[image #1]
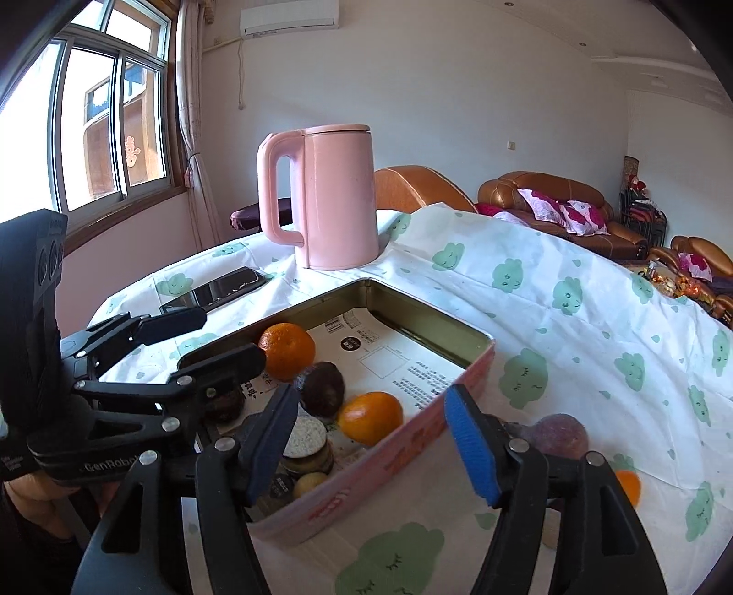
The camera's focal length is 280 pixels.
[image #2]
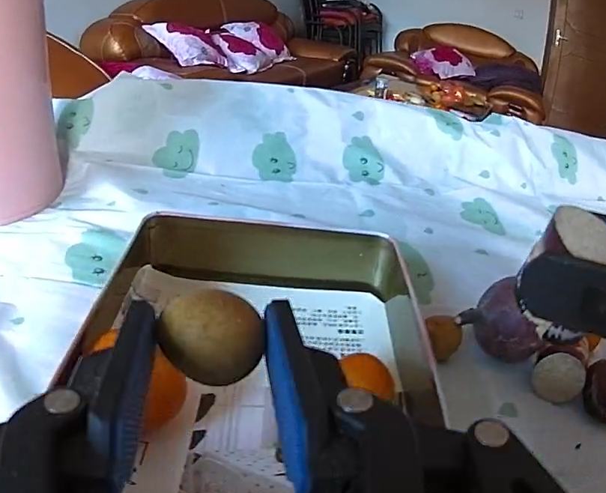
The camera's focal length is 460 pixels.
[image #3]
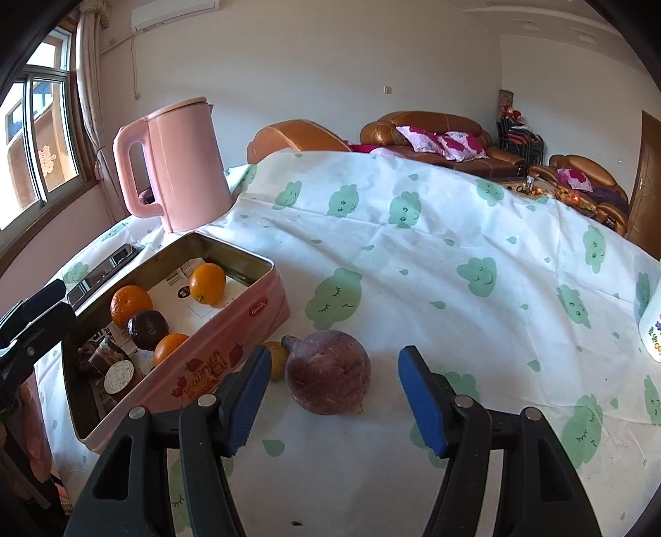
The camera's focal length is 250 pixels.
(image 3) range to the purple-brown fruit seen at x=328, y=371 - 11.4 cm
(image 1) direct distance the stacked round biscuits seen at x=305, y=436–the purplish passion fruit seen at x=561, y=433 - 14.3 cm
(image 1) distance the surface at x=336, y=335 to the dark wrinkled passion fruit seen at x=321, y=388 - 8.8 cm
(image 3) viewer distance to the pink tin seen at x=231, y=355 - 16.3 cm
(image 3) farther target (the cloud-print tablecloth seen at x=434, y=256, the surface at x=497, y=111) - the surface at x=497, y=111
